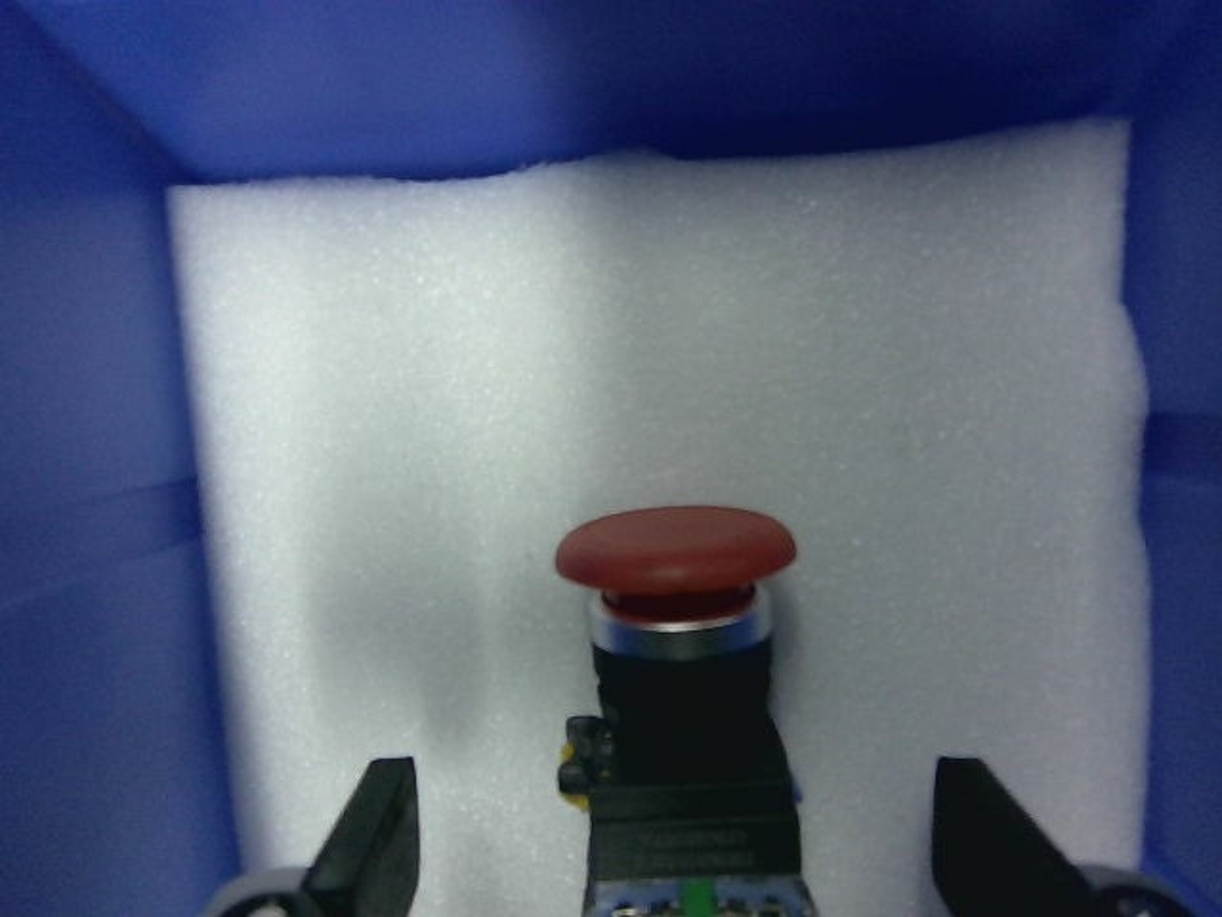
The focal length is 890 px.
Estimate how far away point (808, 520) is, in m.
0.16
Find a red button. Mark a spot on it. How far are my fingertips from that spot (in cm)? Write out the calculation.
Where the fingertips would meet: pixel (684, 779), depth ≈ 16.0 cm
Red button: pixel (673, 549), depth ≈ 13.2 cm
Ahead = object depth − fingertip depth = 13.2 − 16.0 = -2.8 cm
Right of the fingertips ≈ -0.4 cm
Down from the fingertips ≈ -4.4 cm
Straight-line distance = √(ahead² + right² + down²) = √((-2.8)² + (-0.4)² + (-4.4)²) = 5.2 cm
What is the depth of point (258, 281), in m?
0.16
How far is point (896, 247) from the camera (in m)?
0.16
